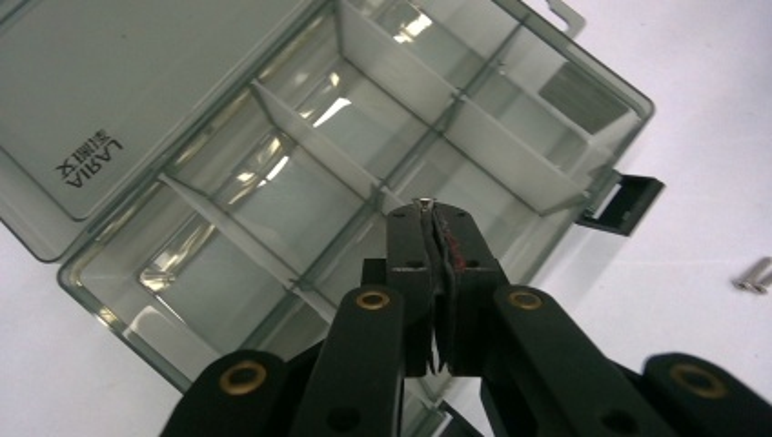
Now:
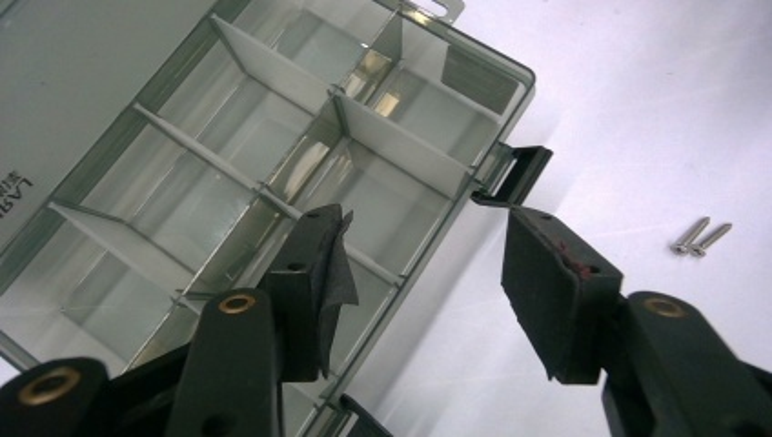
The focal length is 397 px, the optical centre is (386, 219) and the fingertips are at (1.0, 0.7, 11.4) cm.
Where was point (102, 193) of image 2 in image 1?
[190, 164]
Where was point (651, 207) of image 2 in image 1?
[719, 242]
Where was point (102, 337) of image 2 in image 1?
[178, 309]
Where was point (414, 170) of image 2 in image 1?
[508, 180]
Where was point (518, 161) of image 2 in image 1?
[621, 187]
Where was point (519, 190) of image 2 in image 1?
[633, 219]
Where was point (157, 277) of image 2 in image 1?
[265, 263]
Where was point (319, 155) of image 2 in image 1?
[417, 153]
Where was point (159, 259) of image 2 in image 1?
[250, 240]
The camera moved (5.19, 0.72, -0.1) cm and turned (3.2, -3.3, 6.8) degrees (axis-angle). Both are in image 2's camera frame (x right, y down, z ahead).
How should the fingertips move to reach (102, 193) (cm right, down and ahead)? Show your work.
Same point in image 1: (190, 164)
Lens distortion: small
Corrected for the turn = (190, 164) rotated by (-3.2, 3.3, -6.8) degrees = (215, 209)
Parallax in x = 215 - 102 = 113 px
Pixels from centre = 215 - 386 = -171 px
Depth = (focal length * move right - pixels from centre * move ahead) / parallax = (397 * 5.19 - (-171) * (-0.1)) / 113 = (2060.43 - 17.1) / 113 = 2043.33 / 113 = 18.1 cm
Right of the camera ≈ -13.1 cm
Down from the camera ≈ -1.2 cm
Offset = (right, down, depth) - fingertips = (-13.1, -1.2, 18.1) - (1.0, 0.7, 11.4) = (-14.1, -1.9, 6.7) cm
Would the fingertips close on that exact spot? no
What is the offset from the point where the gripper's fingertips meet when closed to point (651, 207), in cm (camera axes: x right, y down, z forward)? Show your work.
Same point in image 1: (719, 242)
Lens distortion: small
Corrected for the turn = (719, 242) rotated by (-3.2, 3.3, -6.8) degrees = (762, 223)
Parallax in x = 762 - 651 = 111 px
Pixels from centre = 762 - 386 = 376 px
Depth = (focal length * move right - pixels from centre * move ahead) / parallax = (397 * 5.19 - 376 * (-0.1)) / 111 = (2060.43 - (-37.6)) / 111 = 2098.03 / 111 = 18.9 cm
Right of the camera ≈ 12.8 cm
Down from the camera ≈ -0.5 cm
Offset = (right, down, depth) - fingertips = (12.8, -0.5, 18.9) - (1.0, 0.7, 11.4) = (11.8, -1.2, 7.5) cm
Would the fingertips close on that exact spot? no
